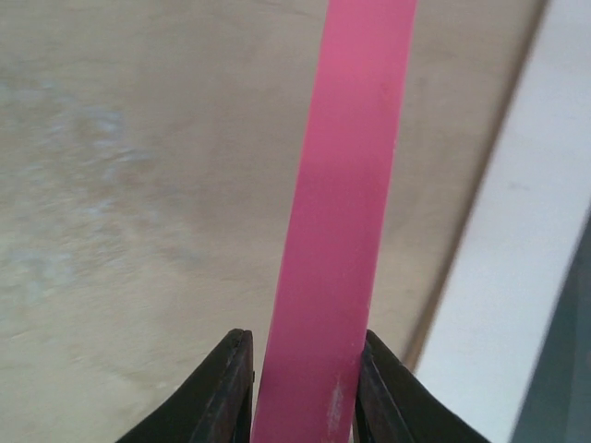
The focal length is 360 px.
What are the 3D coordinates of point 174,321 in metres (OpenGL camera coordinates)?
(-0.059, -0.048, -0.174)

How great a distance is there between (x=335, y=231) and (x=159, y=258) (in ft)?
0.39

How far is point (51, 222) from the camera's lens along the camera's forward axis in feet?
0.58

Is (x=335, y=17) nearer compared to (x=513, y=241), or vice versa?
(x=335, y=17)

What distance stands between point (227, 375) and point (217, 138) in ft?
0.43

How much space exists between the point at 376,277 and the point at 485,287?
0.165 feet

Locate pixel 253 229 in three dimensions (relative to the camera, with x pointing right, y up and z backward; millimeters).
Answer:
(-21, -3, -173)

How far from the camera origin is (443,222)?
0.17 metres

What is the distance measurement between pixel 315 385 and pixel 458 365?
0.386 ft

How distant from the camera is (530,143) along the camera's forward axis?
0.17m

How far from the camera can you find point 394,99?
8.6 cm

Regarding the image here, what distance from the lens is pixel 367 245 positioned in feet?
0.27

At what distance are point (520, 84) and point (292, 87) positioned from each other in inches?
4.25

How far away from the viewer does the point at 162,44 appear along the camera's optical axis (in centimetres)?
17.7

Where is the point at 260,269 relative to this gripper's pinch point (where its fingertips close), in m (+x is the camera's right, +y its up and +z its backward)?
(-0.018, 0.012, -0.077)

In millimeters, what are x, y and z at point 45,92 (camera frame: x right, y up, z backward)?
(-126, 65, -179)

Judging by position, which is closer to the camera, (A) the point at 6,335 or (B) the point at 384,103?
(B) the point at 384,103

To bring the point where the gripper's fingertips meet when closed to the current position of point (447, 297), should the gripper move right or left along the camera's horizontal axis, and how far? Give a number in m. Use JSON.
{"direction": "right", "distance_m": 0.069}

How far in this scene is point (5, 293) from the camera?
0.18m

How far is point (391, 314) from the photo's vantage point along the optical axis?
0.17 metres

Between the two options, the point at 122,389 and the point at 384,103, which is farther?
the point at 122,389

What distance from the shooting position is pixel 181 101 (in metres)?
0.18

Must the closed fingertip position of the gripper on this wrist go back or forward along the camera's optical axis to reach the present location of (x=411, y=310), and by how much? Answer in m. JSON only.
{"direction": "forward", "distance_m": 0.074}

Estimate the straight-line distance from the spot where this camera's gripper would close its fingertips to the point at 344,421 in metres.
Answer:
0.02

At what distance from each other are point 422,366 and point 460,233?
65mm
